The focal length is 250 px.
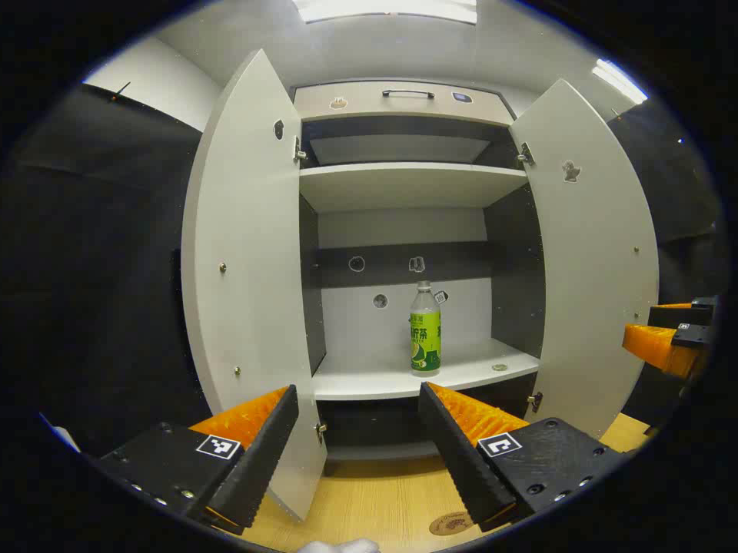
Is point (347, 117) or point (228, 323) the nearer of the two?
point (228, 323)

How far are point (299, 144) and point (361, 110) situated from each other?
0.489ft

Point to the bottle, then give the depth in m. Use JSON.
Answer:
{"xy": [425, 328], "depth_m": 0.447}

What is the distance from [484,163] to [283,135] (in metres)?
0.524

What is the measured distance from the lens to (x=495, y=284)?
63.4cm

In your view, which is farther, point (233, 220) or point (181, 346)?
point (181, 346)

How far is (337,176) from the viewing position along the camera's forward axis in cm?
41.4

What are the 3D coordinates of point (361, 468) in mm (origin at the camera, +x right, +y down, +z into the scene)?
(-16, 595, 479)

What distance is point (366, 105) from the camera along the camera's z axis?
1.278 feet

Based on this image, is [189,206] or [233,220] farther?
[233,220]

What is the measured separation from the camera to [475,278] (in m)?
0.665

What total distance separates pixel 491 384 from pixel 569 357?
0.357 m

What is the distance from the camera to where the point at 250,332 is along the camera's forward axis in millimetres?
205

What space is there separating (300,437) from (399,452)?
277 millimetres

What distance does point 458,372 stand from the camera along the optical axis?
1.519 feet

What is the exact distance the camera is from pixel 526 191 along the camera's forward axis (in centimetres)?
42.4

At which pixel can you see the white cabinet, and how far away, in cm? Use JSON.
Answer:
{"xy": [405, 184], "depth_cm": 47.5}

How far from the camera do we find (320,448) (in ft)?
1.147

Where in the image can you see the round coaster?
[451, 523]

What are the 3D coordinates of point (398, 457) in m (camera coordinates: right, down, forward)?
(0.066, 0.439, 0.393)
